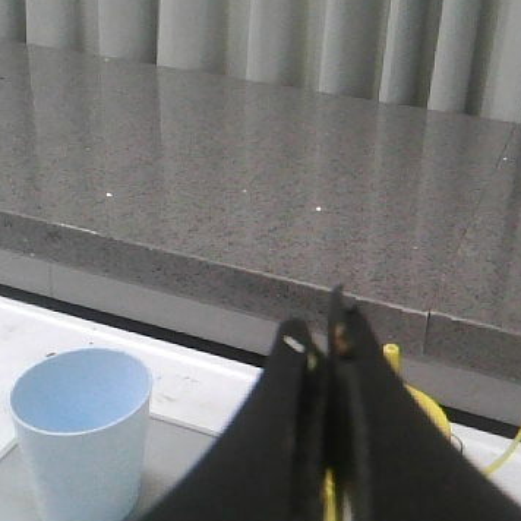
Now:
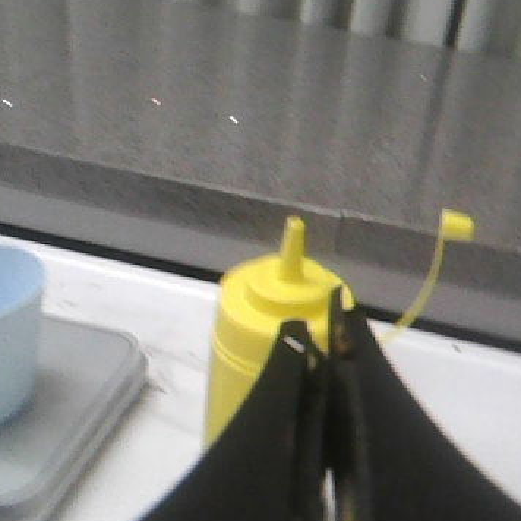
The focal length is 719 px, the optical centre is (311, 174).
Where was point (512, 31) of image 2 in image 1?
out of view
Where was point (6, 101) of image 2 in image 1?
[108, 194]
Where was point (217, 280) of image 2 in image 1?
hidden
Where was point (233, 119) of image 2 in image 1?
[318, 208]
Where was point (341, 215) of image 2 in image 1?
[428, 314]
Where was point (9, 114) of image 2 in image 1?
[111, 207]
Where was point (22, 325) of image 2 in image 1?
[131, 432]
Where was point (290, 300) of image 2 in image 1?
hidden
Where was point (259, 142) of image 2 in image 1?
[345, 234]
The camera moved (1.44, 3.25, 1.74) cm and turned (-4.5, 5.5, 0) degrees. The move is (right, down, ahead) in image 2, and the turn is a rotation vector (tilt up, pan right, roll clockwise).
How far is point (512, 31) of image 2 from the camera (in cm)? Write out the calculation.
Match in image 1: out of view, so can't triangulate
Depth ~ 112.6 cm
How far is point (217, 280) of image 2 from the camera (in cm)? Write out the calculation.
Match in image 1: hidden, so can't triangulate
Depth ~ 62.2 cm
